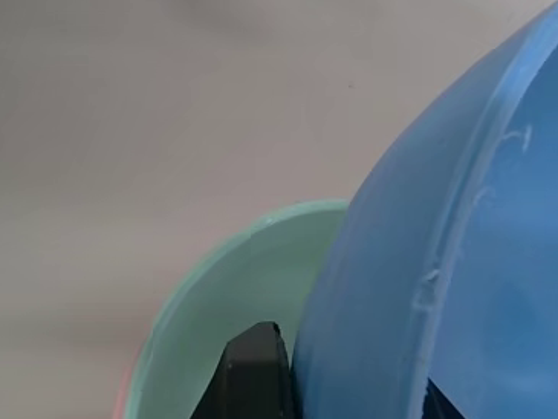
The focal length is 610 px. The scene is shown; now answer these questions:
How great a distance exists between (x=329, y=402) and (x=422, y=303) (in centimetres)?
1.6

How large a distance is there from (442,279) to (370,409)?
1.5 cm

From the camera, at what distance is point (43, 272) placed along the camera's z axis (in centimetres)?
18.0

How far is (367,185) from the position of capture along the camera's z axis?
8.0 cm

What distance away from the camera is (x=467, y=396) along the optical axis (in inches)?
5.43

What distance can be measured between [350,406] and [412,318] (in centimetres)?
1.2

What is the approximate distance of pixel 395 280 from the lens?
0.062 metres

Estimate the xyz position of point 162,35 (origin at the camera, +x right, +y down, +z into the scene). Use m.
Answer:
(-0.042, -0.062, 0.222)

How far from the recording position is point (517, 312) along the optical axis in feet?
0.463

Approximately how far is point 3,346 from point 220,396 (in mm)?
124

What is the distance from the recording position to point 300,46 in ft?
0.805

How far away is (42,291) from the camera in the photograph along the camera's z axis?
0.178 meters

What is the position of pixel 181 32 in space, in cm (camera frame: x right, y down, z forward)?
(-3.6, -6.4, 22.5)

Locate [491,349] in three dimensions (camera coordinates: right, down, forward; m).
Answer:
(0.049, 0.032, 0.139)

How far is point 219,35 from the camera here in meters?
0.231

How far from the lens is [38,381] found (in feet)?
0.550

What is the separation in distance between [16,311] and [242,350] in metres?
0.123

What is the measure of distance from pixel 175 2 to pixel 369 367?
194 mm
